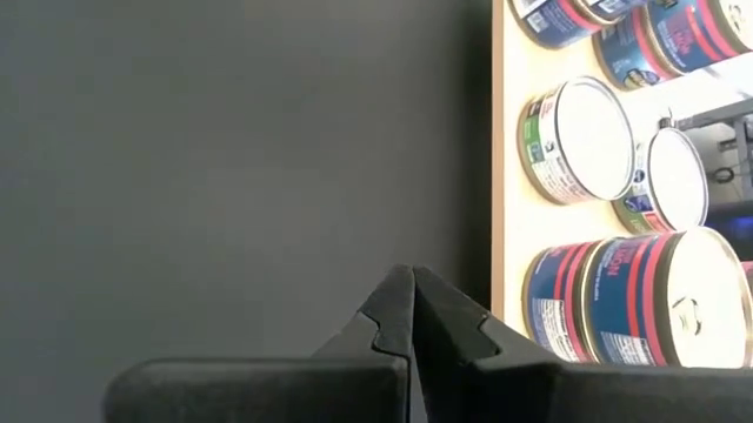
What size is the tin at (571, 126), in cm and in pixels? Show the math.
Physical size ≈ 7.7 cm
Endpoints: (562, 85), (588, 200)
Size in the image = √((588 − 562)² + (200 − 85)²) = 118 px
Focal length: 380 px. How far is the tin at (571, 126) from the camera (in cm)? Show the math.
Distance from the camera = focal length × physical size / size in the image = 380 × 7.7 / 118 = 24.8 cm
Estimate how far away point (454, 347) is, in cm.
6.4
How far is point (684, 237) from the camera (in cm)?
18.7
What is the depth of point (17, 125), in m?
0.164
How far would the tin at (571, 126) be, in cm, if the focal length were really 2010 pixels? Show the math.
Distance from the camera = focal length × physical size / size in the image = 2010 × 7.7 / 118 = 131.2 cm
